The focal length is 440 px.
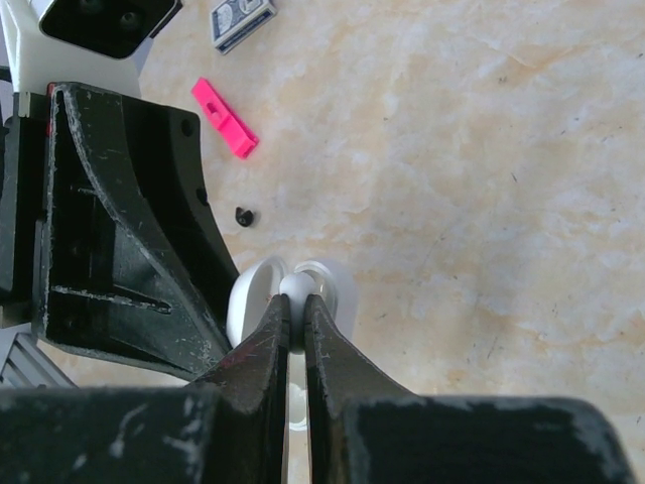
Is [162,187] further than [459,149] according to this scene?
No

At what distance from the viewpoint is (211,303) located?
175mm

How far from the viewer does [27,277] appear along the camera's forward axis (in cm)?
16.5

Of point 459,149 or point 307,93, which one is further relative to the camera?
point 307,93

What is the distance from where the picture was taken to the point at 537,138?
322mm

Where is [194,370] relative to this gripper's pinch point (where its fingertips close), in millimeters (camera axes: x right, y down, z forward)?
(-39, 25, 6)

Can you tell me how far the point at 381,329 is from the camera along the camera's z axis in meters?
0.35

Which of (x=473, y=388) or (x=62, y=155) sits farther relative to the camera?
(x=473, y=388)

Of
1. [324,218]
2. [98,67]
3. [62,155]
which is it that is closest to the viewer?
[62,155]

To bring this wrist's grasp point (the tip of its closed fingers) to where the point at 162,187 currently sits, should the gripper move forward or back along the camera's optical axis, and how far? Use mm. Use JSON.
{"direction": "forward", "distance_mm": 41}

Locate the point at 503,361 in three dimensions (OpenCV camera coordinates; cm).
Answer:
(12.2, 8.1, 29.6)

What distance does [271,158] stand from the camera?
46.4cm

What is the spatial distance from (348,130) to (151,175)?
0.855 feet

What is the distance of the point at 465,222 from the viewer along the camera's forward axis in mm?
335

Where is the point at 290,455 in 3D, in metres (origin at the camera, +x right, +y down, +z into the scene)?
(-0.027, 0.179, 0.363)

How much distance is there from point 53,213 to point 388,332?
25.4 cm

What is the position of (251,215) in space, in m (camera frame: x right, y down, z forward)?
(-0.074, -0.028, 0.452)

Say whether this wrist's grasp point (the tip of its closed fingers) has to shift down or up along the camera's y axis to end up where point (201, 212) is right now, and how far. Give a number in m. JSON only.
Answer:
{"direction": "up", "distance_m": 0.034}

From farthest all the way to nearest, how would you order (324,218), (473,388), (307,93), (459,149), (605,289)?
(307,93) → (324,218) → (459,149) → (473,388) → (605,289)

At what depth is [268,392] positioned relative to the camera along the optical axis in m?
0.07

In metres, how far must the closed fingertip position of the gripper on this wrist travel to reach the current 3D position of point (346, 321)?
0.03

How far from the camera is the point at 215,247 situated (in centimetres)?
18.2

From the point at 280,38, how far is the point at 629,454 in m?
0.49

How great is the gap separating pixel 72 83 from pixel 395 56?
326mm

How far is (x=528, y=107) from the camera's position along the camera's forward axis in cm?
33.1

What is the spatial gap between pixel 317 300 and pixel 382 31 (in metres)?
0.37

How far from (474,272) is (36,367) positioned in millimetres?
623
